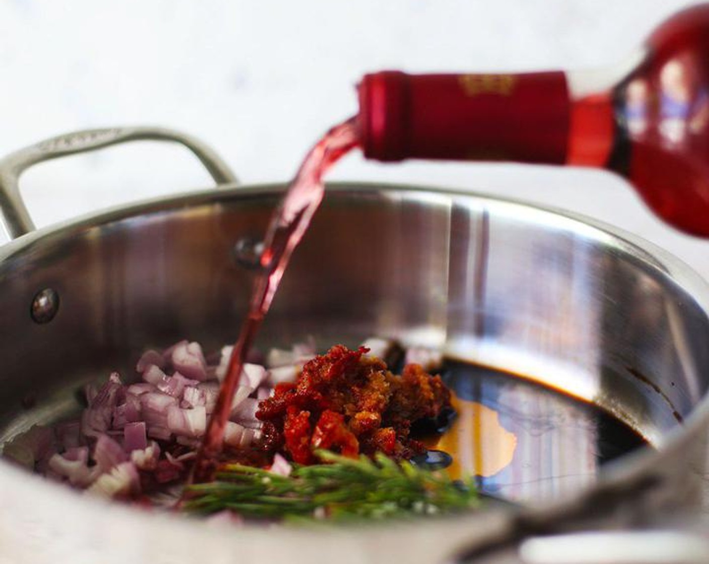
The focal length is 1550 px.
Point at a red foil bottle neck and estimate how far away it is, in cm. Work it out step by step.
Pixel: (464, 116)
Endpoints: (359, 116), (568, 118)
Span in pixels = sqrt((568 - 359)**2 + (118 - 116)**2) = 209 px
Physical span ~ 6.7 cm
Depth = focal length * physical span / span in pixels = 1550 * 6.7 / 209 = 49.7 cm
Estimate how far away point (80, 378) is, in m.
0.650
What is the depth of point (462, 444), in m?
0.605
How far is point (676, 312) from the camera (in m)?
0.584
